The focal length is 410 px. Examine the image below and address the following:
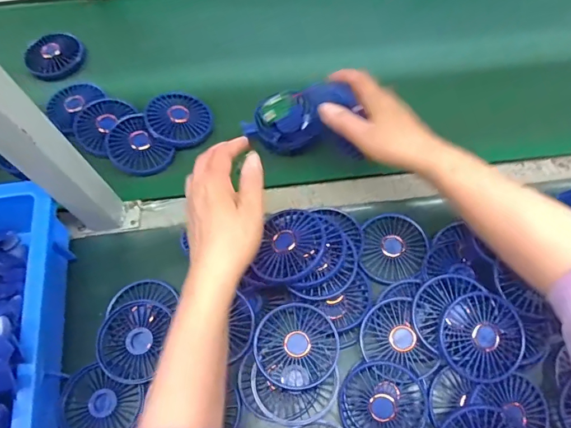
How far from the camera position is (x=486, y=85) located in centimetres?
61.5

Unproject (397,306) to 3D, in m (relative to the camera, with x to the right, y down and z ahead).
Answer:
(0.122, 0.100, 0.424)

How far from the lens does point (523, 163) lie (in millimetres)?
518

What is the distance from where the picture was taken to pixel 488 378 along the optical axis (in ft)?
1.226

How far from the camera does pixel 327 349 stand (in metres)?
0.424

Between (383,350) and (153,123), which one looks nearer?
(383,350)

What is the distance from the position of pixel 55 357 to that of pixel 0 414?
0.229 ft

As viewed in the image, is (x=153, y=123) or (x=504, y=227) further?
(x=153, y=123)

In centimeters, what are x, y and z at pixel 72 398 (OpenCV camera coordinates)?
(-22.9, 20.1, 43.7)

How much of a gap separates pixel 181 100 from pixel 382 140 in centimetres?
31.3

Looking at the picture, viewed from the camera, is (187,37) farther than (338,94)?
Yes

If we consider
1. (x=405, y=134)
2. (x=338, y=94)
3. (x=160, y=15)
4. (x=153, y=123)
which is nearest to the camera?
(x=405, y=134)

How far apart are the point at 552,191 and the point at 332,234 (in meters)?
0.284

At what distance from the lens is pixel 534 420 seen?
1.245 feet

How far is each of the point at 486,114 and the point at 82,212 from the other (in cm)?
57.5

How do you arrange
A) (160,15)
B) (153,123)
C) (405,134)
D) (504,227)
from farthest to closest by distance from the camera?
(160,15), (153,123), (405,134), (504,227)

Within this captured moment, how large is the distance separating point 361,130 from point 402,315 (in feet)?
0.639

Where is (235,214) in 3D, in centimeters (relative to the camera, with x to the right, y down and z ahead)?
(-4.0, 0.3, 35.2)

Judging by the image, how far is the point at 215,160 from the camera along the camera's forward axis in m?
0.381

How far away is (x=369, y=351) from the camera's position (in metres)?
0.418

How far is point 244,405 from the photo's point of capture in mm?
415

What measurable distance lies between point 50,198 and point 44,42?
12.22 inches

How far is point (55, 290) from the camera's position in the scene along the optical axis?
17.75 inches
